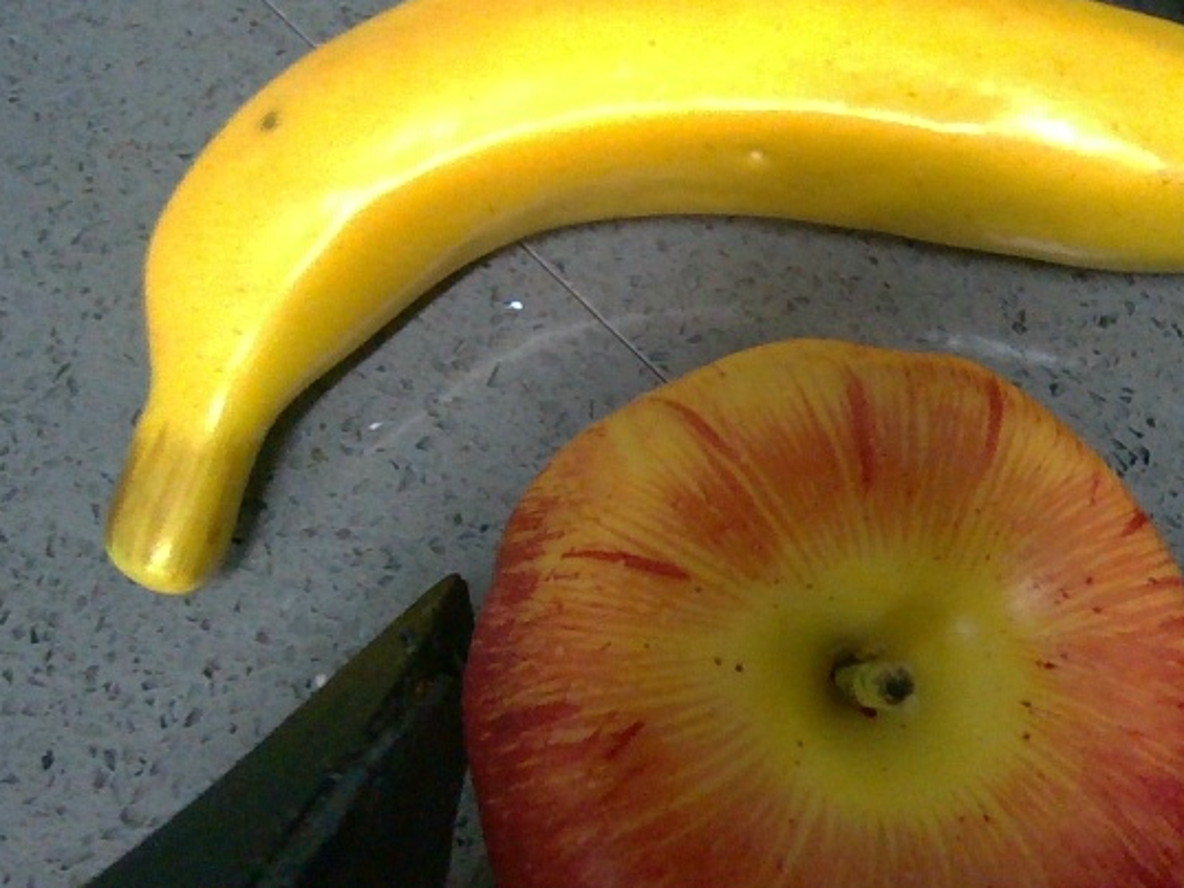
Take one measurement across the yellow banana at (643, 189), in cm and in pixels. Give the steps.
Physical span ≈ 15.9 cm
Edges: (151, 339), (1183, 26)
Span in pixels = √((1183 − 151)² + (339 − 26)²) = 1078 px
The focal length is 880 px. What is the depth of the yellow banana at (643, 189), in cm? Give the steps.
Depth = focal length × physical span ÷ span in pixels = 880 × 15.9 ÷ 1078 = 13.0 cm
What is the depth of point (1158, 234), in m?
0.128
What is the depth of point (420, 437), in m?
0.146
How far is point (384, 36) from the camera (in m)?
0.132
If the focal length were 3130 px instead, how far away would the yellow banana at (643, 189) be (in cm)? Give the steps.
Depth = focal length × physical span ÷ span in pixels = 3130 × 15.9 ÷ 1078 = 46.2 cm
